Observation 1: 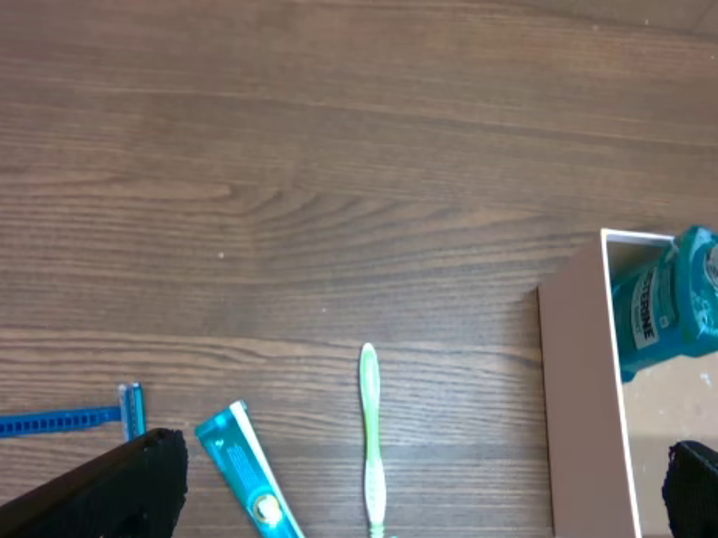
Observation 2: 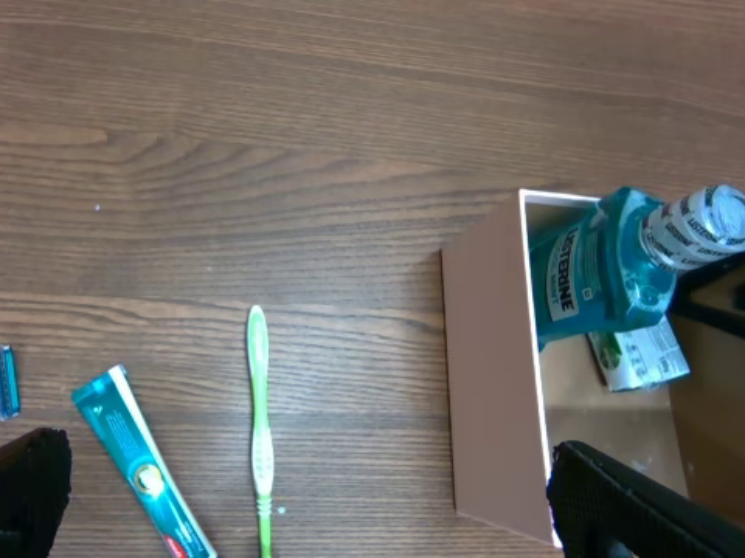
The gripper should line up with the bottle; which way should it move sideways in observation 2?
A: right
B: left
A
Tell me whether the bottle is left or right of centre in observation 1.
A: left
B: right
B
